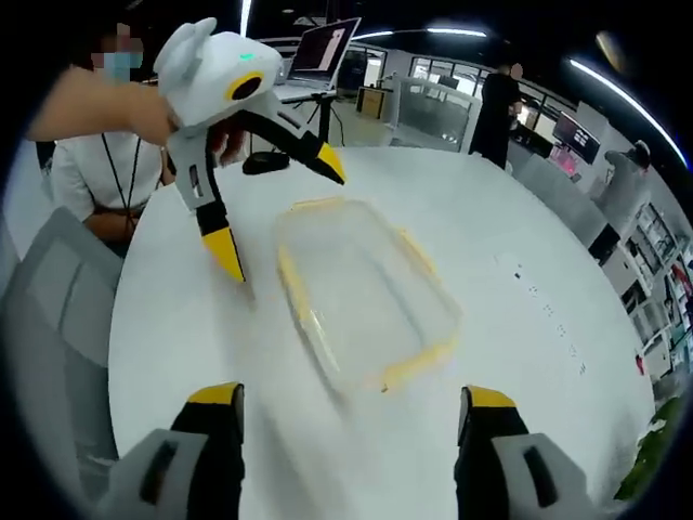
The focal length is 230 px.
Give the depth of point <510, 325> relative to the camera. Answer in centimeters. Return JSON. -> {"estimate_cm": 24.0}
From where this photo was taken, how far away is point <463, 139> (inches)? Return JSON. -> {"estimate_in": 34.7}
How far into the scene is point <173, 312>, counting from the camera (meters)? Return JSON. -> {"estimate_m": 0.200}
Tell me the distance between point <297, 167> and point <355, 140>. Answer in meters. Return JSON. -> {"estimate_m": 2.759}
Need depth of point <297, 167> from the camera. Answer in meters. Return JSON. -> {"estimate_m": 0.432}
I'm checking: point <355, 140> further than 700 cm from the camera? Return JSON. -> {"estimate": false}
